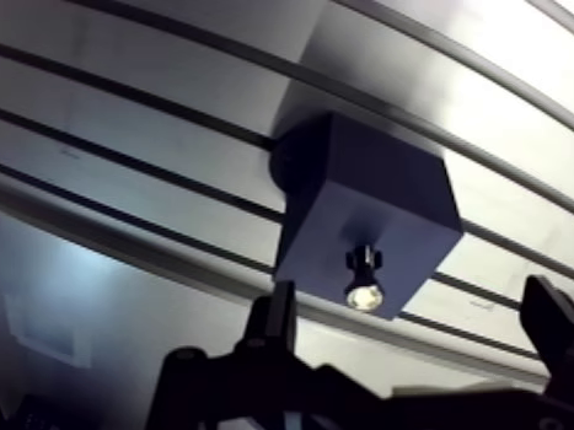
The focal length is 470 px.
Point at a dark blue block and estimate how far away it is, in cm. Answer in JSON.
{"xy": [364, 183], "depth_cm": 22.0}
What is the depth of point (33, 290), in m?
0.363
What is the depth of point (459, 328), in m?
0.393
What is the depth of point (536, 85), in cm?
24.1
